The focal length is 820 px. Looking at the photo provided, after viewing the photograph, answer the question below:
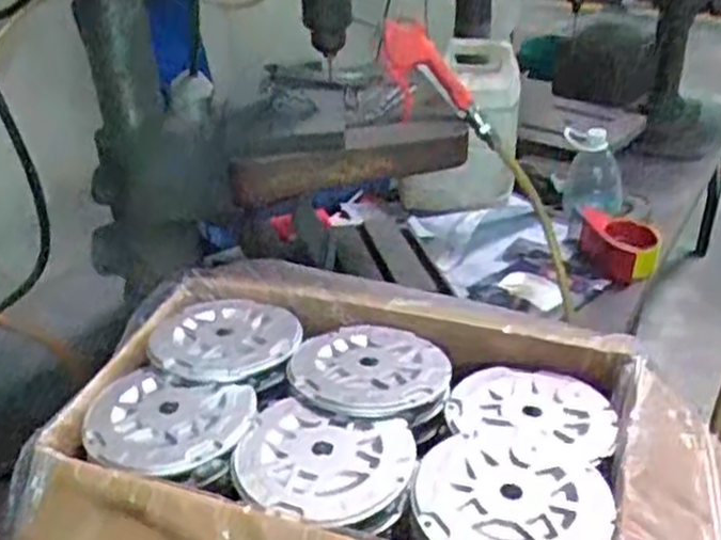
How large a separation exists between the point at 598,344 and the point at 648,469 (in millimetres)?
130

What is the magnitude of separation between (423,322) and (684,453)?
0.240m

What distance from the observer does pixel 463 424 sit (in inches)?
25.87

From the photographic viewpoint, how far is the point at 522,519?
0.566 m

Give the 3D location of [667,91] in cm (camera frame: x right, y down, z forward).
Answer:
(62.5, -36.5, 169.2)

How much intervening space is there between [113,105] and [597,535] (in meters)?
0.666

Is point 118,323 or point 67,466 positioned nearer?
point 67,466

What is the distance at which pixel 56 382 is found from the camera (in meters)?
1.015

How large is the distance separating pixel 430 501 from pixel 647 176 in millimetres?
1235

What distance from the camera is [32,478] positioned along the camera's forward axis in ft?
2.046

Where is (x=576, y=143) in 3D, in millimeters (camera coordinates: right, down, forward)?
(388, -228, 1487)

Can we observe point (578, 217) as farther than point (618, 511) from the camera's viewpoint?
Yes

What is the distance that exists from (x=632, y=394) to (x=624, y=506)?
0.126 meters

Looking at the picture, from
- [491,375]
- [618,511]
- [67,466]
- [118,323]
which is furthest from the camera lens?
[118,323]

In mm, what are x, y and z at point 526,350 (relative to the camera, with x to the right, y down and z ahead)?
(144, 70, 718)

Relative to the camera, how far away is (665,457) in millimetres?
631

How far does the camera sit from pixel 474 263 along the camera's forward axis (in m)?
1.183

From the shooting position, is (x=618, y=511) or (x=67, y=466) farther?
(x=67, y=466)

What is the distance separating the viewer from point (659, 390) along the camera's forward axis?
66.9 centimetres

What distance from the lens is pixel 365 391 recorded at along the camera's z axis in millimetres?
678

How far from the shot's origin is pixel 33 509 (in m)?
0.615

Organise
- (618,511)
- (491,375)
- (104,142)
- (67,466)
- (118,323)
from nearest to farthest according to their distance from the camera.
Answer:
(618,511) → (67,466) → (491,375) → (104,142) → (118,323)

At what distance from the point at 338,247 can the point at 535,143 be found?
587mm
